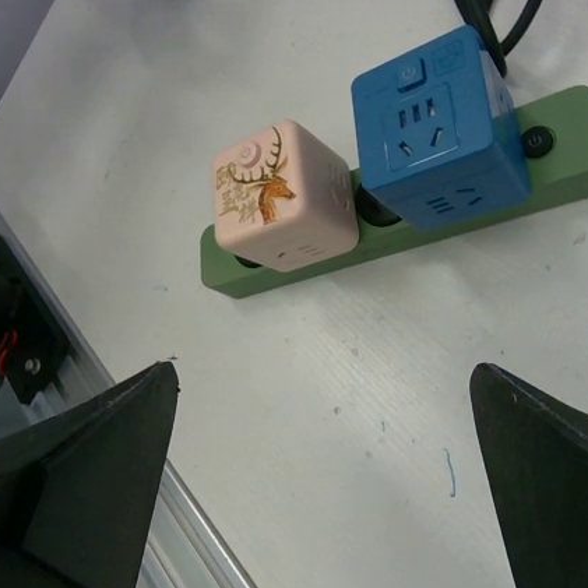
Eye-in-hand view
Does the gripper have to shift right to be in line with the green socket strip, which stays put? yep
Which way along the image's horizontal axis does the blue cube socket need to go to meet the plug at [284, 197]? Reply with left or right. left
